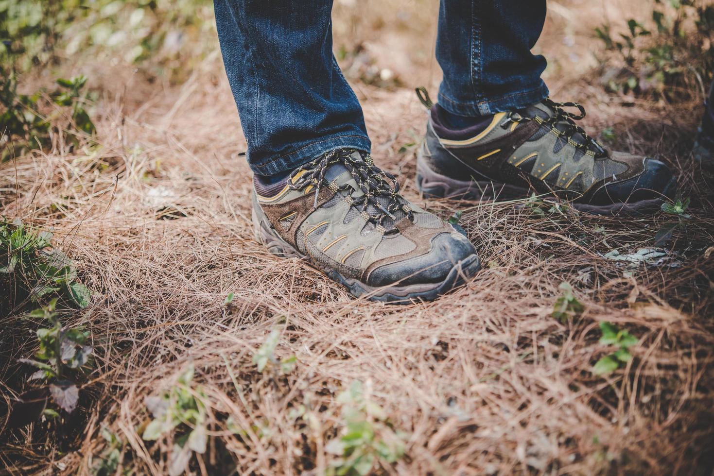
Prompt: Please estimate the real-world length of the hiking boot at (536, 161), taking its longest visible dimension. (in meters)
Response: It's 0.319 m long.

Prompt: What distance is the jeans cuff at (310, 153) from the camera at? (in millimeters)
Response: About 543 mm.

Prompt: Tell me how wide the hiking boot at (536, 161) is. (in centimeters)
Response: About 12.3 cm across.

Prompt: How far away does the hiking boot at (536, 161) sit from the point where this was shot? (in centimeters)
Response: About 60.8 cm from the camera.

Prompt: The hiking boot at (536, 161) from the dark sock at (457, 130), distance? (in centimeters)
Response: They're about 10.8 cm apart.

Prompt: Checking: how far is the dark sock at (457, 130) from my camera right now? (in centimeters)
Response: Maybe 63.8 cm.

